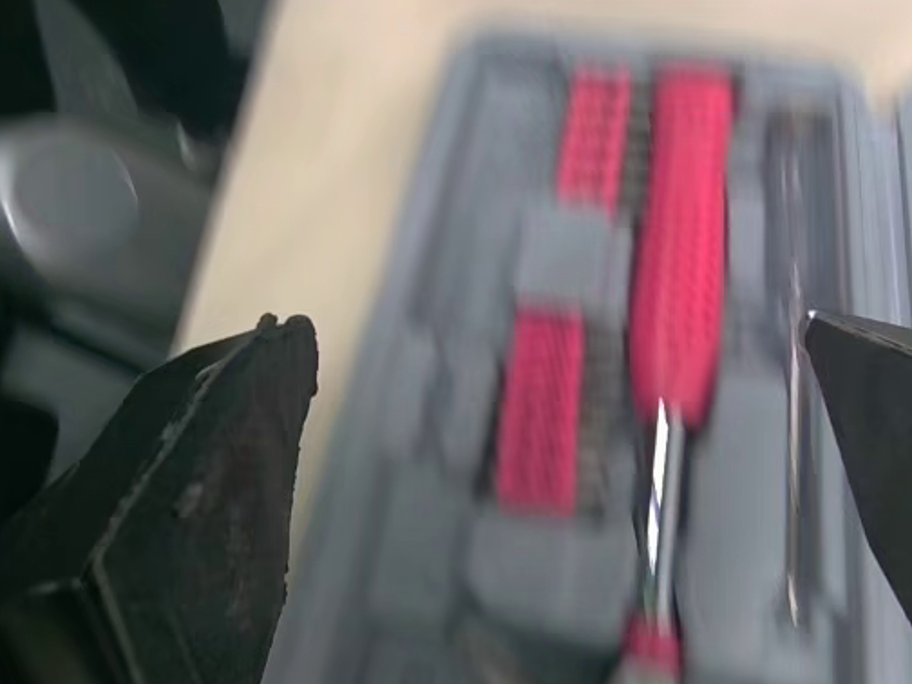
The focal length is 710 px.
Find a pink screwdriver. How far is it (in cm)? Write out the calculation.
Pixel: (677, 297)
Edges: (632, 377), (713, 382)
Size in pixels = √((713 - 632)² + (382 - 377)²) = 81 px
Physical size ≈ 1.8 cm
Depth = focal length · physical size / size in pixels = 710 · 1.8 / 81 = 15.8 cm
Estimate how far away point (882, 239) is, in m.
0.175
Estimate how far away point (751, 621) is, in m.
0.138
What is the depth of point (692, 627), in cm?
13.8
